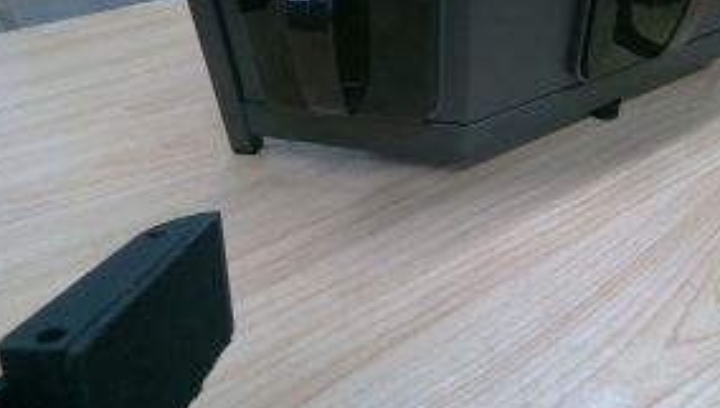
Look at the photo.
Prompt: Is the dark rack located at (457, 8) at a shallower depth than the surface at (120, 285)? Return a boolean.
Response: false

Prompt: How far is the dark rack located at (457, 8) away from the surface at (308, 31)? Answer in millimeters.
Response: 58 mm

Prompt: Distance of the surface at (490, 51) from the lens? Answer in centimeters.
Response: 22.4 cm

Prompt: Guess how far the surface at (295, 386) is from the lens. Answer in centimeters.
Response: 18.0 cm

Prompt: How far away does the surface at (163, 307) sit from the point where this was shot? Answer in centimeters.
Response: 7.7 cm

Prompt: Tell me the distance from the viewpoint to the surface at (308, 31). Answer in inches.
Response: 7.6 in

